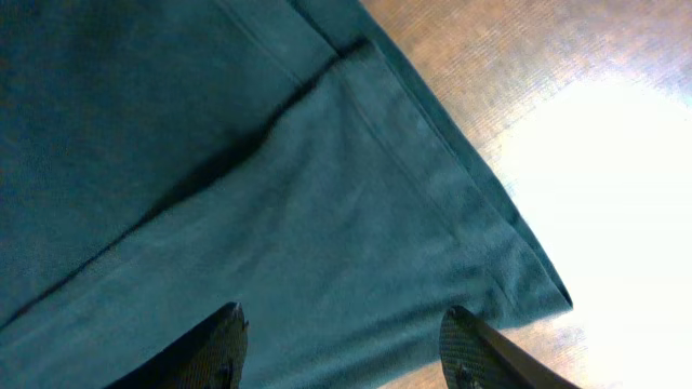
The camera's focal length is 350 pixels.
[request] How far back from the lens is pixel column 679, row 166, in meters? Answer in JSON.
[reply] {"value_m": 0.164}
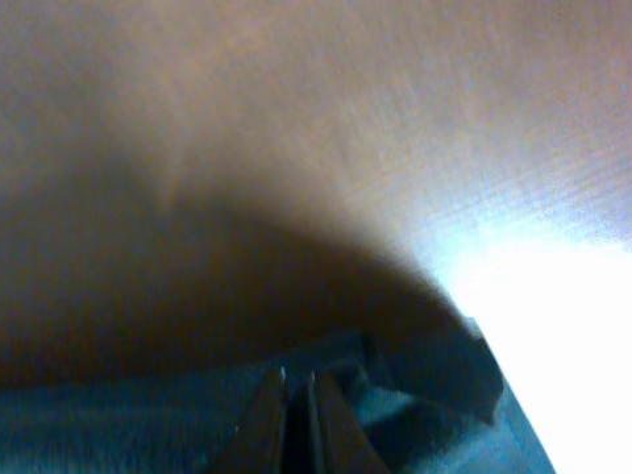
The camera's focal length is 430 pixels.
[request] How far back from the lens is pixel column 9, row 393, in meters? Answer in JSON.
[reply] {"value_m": 0.189}
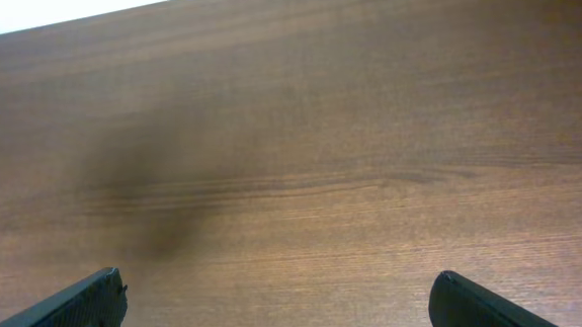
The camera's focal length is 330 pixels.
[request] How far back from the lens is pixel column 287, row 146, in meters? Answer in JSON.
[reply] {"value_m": 0.419}
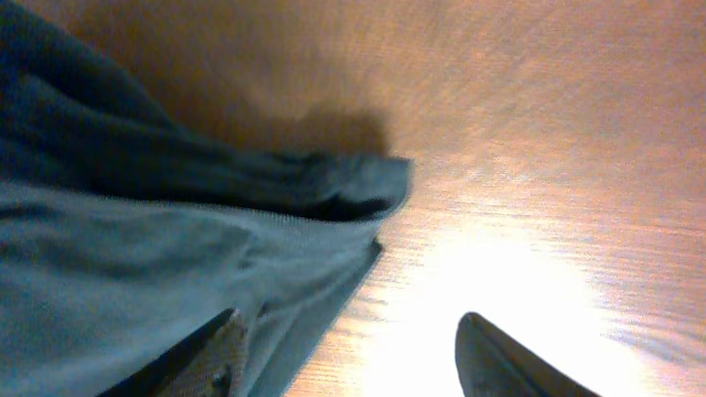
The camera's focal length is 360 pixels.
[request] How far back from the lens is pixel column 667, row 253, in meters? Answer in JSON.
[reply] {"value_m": 0.175}
